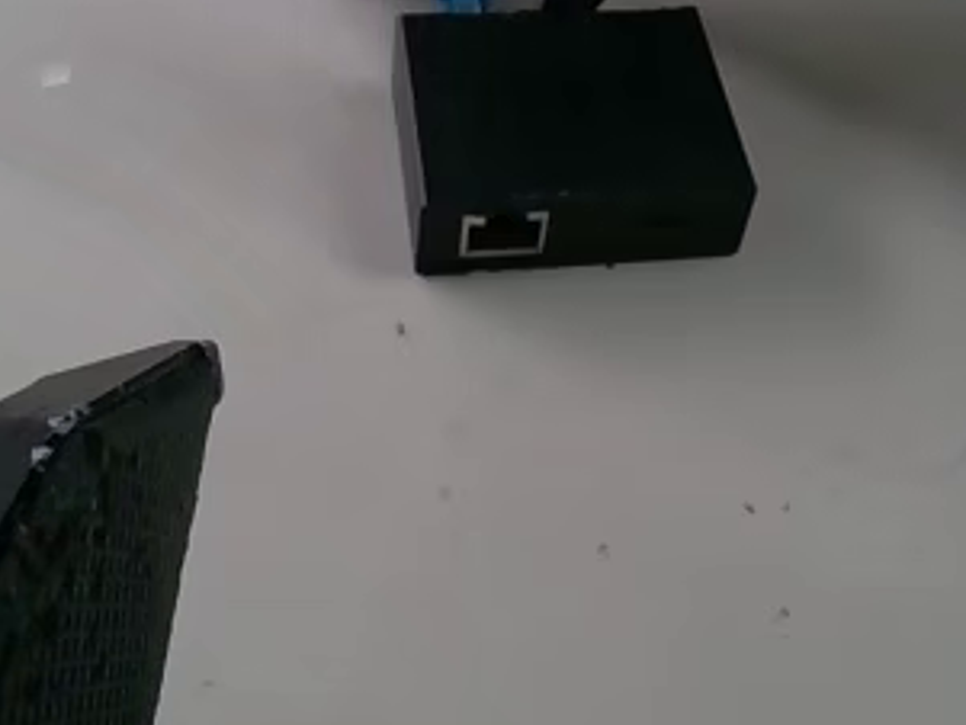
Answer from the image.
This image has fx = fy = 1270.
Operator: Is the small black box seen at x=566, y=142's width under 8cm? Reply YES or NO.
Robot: YES
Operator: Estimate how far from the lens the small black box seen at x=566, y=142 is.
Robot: 20cm
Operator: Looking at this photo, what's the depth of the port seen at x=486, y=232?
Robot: 20cm
